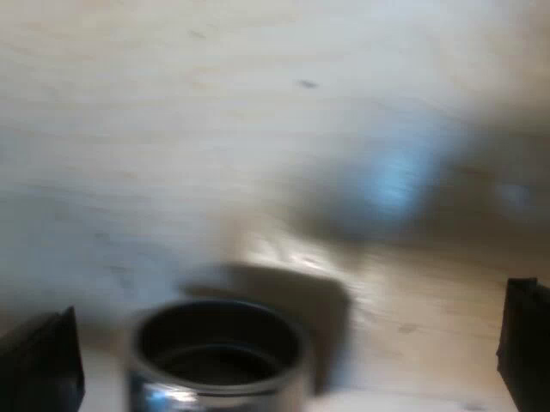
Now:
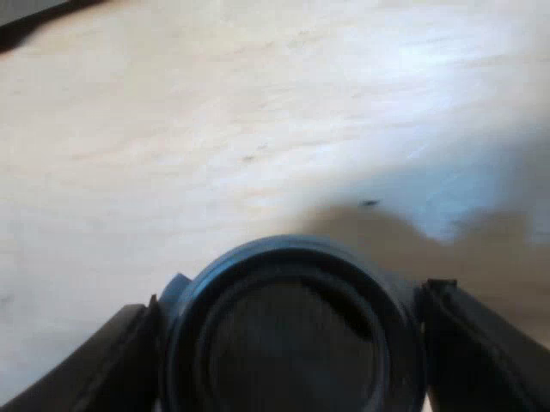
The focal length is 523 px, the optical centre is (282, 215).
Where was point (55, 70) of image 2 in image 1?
out of view
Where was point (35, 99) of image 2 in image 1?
out of view
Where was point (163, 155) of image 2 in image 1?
[116, 24]
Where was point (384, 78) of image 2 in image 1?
out of view
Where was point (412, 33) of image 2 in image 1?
out of view
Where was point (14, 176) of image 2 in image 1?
out of view
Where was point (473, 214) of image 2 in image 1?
[391, 92]
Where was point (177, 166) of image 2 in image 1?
[129, 35]
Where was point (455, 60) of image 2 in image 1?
out of view
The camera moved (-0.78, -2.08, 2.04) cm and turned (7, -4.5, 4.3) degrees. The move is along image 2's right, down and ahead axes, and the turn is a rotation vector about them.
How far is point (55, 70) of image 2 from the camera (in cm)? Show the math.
Same point in image 1: out of view, so can't triangulate
Estimated depth ≈ 20.4 cm
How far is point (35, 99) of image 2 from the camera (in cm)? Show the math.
Same point in image 1: out of view, so can't triangulate
Estimated depth ≈ 21.0 cm
